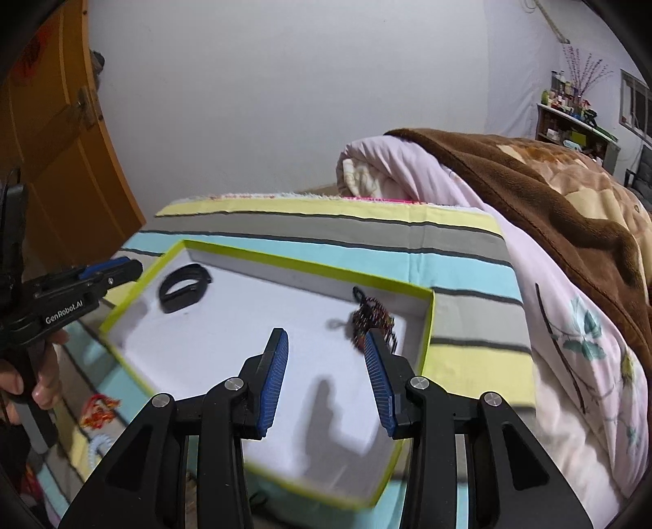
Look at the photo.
camera depth of the spot at <367, 88> (centimetres):
98.9
the spot at <214, 86> camera range (centimetres):
82.7
the spot at <356, 214>-the spot at <512, 350> closer to camera:
spot at <512, 350>
d(the spot at <356, 214>, the spot at <268, 127>) (centimetres):
101.1
the spot at <438, 320> camera range (centimetres):
18.4
dist the spot at <214, 86> to the spot at <438, 320> (centimetres):
125.4
the spot at <512, 350> / the spot at <367, 88> distance (centimetres):
129.2
